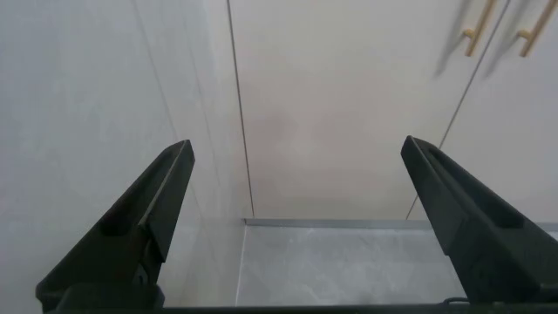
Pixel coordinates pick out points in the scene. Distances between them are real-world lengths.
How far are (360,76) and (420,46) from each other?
98 mm

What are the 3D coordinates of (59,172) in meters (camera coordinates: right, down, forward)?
(-0.118, 0.007, 0.150)

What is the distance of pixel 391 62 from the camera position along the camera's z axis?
1.491 feet

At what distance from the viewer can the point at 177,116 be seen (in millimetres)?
294

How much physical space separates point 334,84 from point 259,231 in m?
0.50

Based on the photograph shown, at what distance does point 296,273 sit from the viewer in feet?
2.43

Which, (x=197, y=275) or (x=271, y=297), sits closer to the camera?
(x=197, y=275)

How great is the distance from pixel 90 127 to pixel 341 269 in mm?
714

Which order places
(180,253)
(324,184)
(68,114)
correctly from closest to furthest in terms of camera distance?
(68,114), (180,253), (324,184)

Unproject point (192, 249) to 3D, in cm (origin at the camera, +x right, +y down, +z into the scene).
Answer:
(-11.4, 11.8, 37.1)

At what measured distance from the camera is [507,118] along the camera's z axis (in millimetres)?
540

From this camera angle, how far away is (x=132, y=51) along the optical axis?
0.682ft

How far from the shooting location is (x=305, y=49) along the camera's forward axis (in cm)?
43.7

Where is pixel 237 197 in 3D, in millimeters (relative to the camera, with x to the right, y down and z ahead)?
(-95, 86, 656)

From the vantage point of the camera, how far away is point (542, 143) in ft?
1.92

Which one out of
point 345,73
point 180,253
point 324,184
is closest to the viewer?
point 180,253

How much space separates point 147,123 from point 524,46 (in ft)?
1.80

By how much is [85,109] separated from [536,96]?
2.221 ft

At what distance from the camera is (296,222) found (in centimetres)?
82.0

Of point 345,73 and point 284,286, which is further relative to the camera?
point 284,286

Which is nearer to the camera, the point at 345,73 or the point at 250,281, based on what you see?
the point at 345,73

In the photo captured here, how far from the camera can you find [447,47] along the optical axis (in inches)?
17.46

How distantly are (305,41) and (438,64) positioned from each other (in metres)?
0.23
